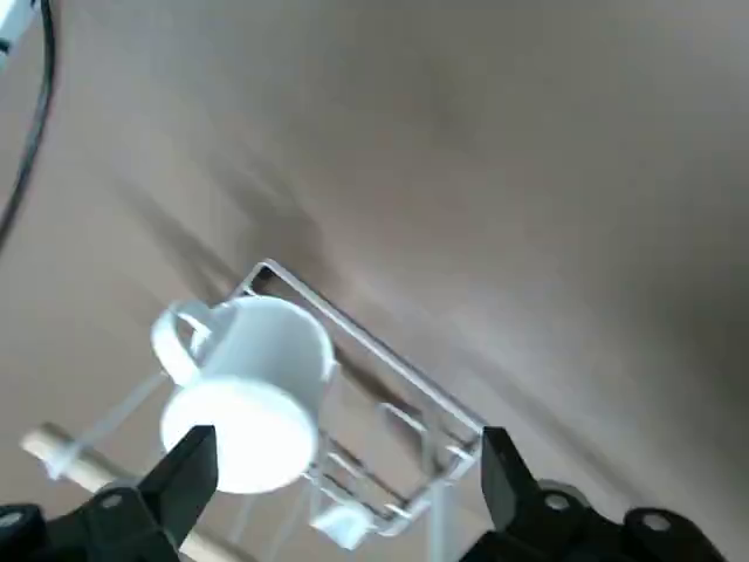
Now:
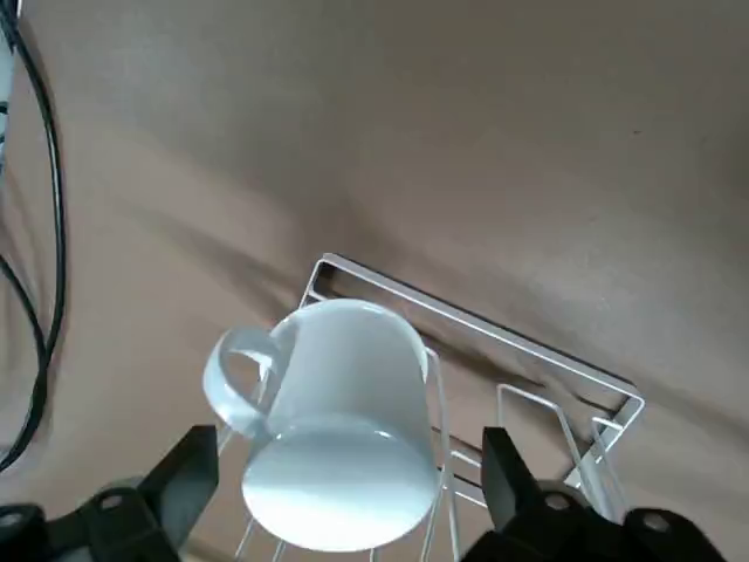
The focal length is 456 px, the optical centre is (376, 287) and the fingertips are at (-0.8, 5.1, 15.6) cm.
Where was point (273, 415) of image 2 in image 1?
[204, 370]
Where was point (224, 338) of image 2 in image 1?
[177, 305]
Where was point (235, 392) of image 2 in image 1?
[181, 345]
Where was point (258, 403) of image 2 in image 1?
[195, 358]
